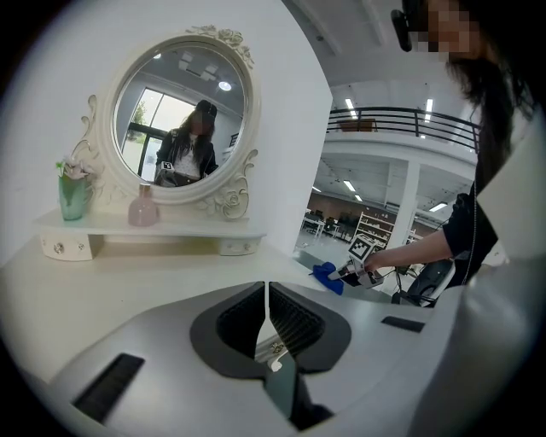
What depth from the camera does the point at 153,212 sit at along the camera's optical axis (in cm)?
26.7

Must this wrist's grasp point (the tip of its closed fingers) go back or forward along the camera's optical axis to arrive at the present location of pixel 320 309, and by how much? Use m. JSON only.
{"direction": "back", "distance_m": 0.047}

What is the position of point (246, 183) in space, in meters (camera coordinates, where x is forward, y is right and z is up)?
(0.504, -0.096, 0.146)

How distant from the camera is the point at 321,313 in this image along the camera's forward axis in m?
0.059

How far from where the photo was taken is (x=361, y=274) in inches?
13.29

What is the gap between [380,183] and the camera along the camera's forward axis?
10.326ft

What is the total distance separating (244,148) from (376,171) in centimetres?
385.7

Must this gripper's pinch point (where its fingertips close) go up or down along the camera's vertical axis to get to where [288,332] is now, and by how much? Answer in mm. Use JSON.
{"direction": "down", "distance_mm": 30}

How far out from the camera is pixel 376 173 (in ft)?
9.558

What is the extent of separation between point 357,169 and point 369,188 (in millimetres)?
1093

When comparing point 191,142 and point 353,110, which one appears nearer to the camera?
point 191,142

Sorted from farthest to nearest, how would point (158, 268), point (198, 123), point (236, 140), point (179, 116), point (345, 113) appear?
point (345, 113)
point (236, 140)
point (198, 123)
point (179, 116)
point (158, 268)

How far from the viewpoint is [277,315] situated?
89 millimetres

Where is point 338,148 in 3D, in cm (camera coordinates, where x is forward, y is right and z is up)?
(245.8, 149.1, 156.0)

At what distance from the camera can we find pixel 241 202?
512 millimetres

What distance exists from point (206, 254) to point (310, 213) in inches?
189.28

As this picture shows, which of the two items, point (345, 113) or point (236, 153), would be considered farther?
point (345, 113)

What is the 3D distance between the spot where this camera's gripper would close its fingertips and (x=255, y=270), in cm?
31.7

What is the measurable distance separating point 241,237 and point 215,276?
0.518 feet

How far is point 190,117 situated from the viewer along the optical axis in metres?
0.321

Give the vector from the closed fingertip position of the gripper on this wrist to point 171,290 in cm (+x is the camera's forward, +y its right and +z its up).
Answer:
(10.5, -22.2, -10.0)

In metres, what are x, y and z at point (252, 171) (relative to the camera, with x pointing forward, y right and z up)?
(0.509, -0.073, 0.199)

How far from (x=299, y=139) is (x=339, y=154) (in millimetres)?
2546

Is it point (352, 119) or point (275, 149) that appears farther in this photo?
point (352, 119)

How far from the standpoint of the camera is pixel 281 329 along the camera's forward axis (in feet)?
0.277

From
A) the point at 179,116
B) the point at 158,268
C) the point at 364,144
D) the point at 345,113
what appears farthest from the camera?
the point at 345,113

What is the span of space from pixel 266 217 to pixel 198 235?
1.216ft
